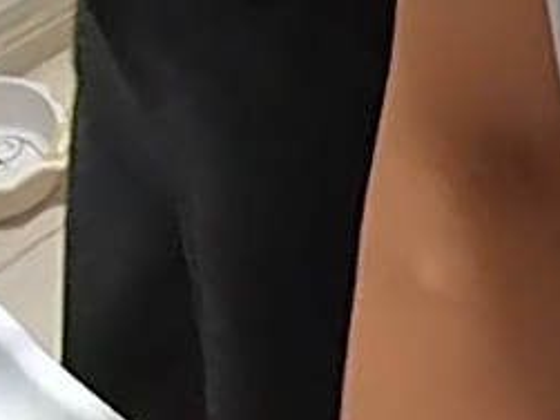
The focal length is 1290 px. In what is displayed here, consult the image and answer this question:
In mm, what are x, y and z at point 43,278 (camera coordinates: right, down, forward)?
(-331, 96, 1811)

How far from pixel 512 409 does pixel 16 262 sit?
5.065ft

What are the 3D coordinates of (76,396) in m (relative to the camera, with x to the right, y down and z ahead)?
(-0.088, 0.081, 0.556)

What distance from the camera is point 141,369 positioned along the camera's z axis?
0.953m

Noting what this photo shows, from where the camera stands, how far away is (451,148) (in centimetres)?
33.3

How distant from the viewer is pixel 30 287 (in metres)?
1.803

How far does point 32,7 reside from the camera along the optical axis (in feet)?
6.979

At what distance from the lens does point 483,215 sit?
0.329 m

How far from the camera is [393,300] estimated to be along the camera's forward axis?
32.9 cm

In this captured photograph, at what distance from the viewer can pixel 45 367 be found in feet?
1.834

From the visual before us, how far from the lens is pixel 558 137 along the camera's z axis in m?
0.335

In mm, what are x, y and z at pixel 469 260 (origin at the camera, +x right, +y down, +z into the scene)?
(48, 13, 324)

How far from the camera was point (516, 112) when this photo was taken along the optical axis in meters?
0.333

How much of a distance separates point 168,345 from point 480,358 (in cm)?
62.8
